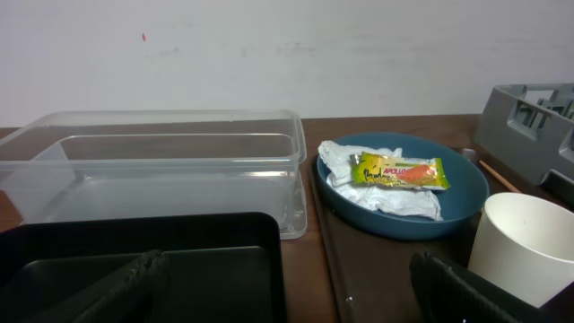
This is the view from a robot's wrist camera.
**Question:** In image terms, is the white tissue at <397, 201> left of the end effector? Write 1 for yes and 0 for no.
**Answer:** 0

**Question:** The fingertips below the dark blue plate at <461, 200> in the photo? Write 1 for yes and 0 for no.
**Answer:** 1

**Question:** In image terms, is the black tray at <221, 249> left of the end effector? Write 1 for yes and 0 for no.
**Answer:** 1

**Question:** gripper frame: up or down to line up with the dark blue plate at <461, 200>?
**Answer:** down

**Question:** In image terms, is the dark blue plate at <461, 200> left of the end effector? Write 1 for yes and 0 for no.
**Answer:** 0

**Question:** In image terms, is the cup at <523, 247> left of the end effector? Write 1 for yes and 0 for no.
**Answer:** 0

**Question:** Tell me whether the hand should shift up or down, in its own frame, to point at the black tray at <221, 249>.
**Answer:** down

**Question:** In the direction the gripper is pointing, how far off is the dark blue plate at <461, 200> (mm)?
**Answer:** about 221 mm

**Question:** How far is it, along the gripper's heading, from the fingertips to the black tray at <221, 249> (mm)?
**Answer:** about 166 mm

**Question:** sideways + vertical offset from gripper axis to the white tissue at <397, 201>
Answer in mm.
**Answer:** right: 137 mm; down: 134 mm

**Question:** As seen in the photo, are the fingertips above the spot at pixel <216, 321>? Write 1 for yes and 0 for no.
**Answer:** 1

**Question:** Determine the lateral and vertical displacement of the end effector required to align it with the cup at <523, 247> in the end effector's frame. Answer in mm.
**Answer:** right: 169 mm; down: 74 mm

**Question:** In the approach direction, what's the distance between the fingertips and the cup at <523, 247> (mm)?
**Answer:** about 89 mm

